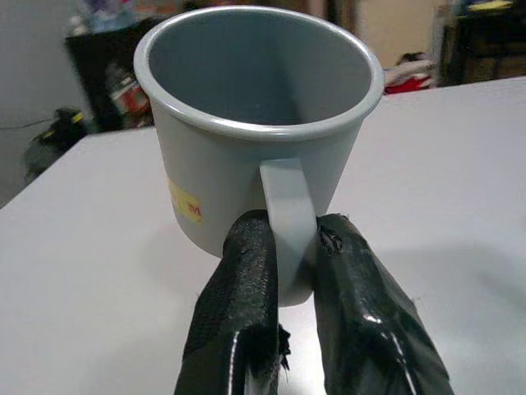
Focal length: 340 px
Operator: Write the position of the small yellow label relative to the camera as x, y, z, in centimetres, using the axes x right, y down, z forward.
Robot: (-3.0, 0.2, 12.5)
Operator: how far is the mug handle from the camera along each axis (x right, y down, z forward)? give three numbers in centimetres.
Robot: (0.6, 0.0, 8.5)
